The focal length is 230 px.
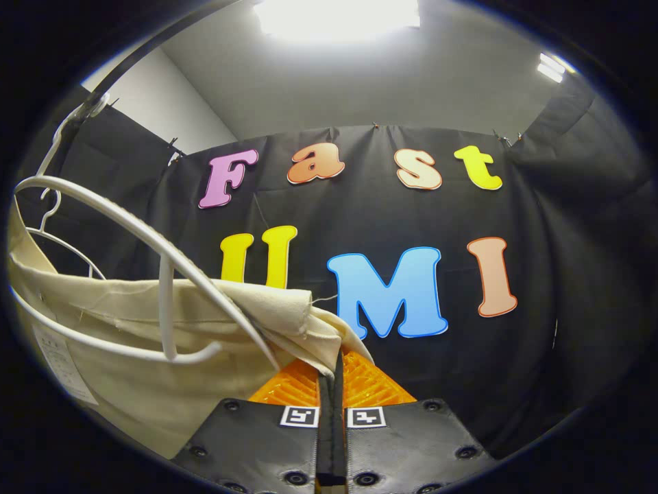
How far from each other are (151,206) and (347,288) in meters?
1.083

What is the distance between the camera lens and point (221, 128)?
1992 mm

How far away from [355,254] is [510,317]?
1.995 feet

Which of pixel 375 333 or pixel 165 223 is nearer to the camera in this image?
pixel 375 333

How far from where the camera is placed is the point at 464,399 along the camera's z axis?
0.450m

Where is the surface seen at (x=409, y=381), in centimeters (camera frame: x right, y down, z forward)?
(24.1, 45.8, 51.2)

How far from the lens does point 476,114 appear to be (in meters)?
1.673

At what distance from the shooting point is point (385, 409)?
5.9cm

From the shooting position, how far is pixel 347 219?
2.372 ft

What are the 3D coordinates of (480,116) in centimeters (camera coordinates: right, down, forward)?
(176.1, -177.0, 167.5)

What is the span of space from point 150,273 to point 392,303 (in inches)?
38.82

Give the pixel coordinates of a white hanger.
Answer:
(166, 274)

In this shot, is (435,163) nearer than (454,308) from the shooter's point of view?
No

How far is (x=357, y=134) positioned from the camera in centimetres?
88.4

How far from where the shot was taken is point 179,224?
81.8 cm

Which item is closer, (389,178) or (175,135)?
(389,178)

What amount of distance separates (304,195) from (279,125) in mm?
2014

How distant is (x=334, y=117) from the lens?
2.074 m
